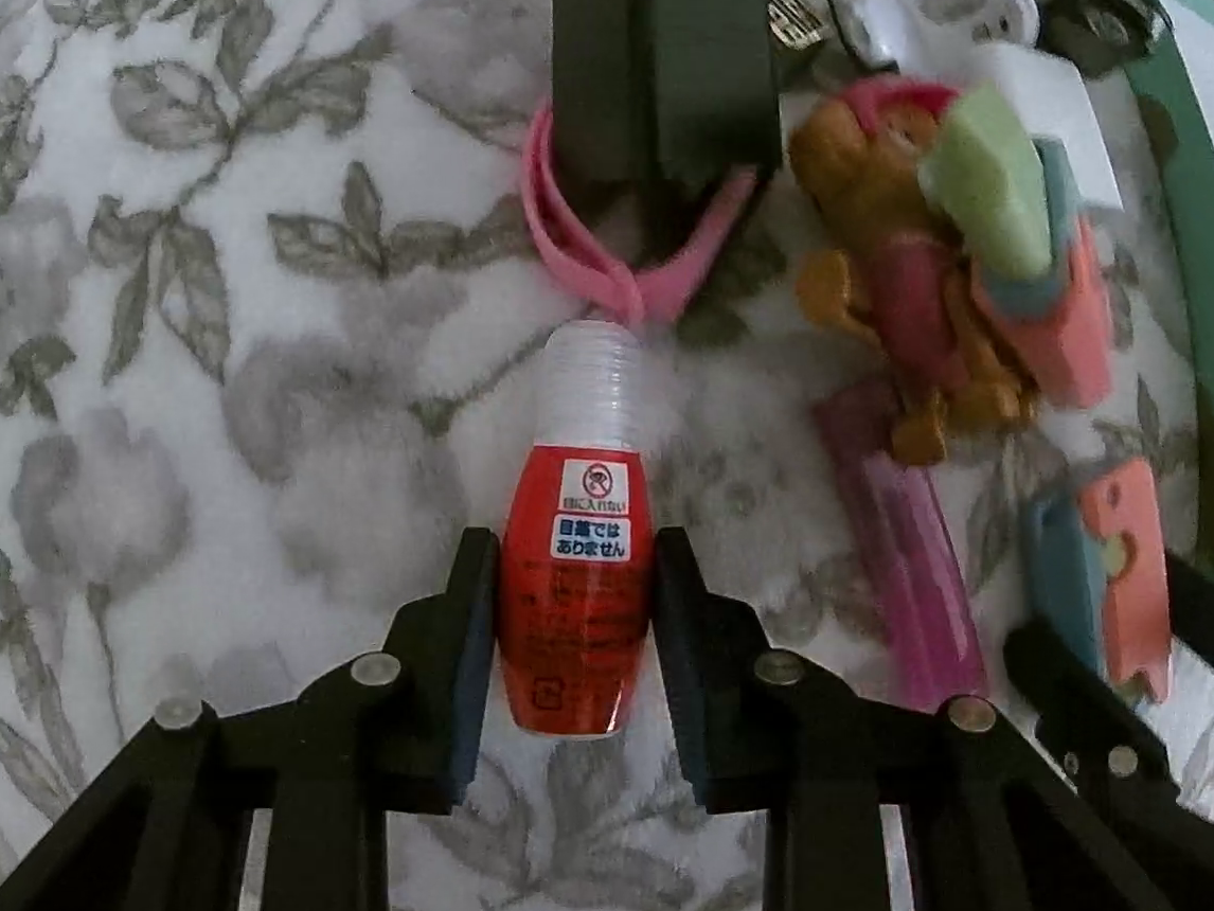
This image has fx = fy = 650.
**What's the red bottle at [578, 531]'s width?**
2.4 centimetres

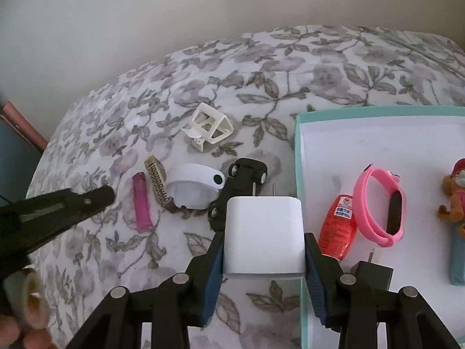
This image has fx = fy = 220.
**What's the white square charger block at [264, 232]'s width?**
3.9 centimetres

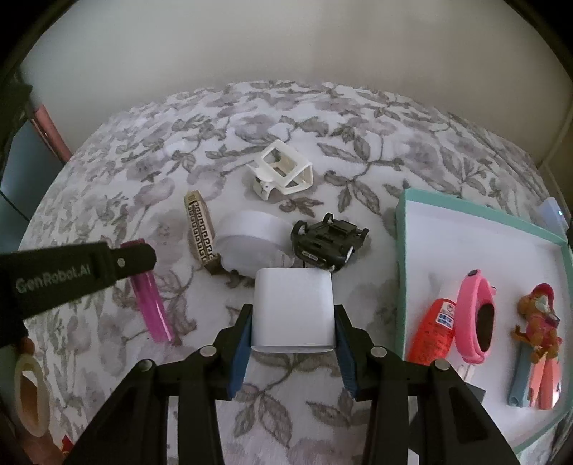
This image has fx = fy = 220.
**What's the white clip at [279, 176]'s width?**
4.7 centimetres

